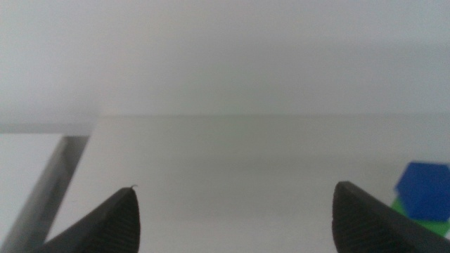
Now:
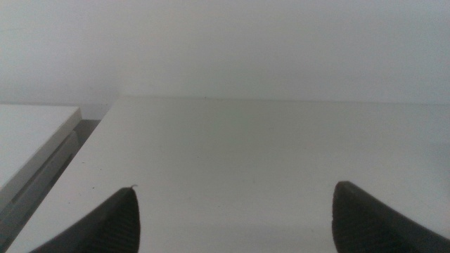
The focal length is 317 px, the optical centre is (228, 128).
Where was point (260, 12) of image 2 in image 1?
[225, 45]
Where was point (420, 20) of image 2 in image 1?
[368, 47]
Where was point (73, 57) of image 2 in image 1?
[52, 86]
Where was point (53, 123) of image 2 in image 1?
[43, 156]
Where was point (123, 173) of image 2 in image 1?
hidden
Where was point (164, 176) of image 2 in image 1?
[146, 211]
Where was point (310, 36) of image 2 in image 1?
[271, 64]
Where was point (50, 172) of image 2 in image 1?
[46, 202]
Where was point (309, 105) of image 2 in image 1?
[271, 121]
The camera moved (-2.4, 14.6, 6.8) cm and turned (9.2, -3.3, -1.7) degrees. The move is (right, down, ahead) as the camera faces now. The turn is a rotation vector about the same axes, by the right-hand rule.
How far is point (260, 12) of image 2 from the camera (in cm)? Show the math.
Same point in image 1: (225, 45)
Lens distortion: small
With the camera's turn undone = (225, 45) rotated by (-9.2, 3.3, 1.7) degrees = (245, 98)
Shift in y = 98 - 12 = 86 px
Pixels from centre = 98 - 128 = -30 px
Depth = (focal length · move down - pixels from centre · move ahead) / shift = (317 · 14.6 - (-30) · 6.8) / 86 = (4628.2 - (-204)) / 86 = 4832.2 / 86 = 56.2 cm
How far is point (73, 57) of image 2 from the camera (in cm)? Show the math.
Same point in image 1: (52, 86)
Lens distortion: small
With the camera's turn undone = (52, 86) rotated by (-9.2, 3.3, 1.7) degrees = (77, 133)
Shift in y = 133 - 57 = 76 px
Pixels from centre = 133 - 128 = 5 px
Depth = (focal length · move down - pixels from centre · move ahead) / shift = (317 · 14.6 - 5 · 6.8) / 76 = (4628.2 - 34) / 76 = 4594.2 / 76 = 60.4 cm
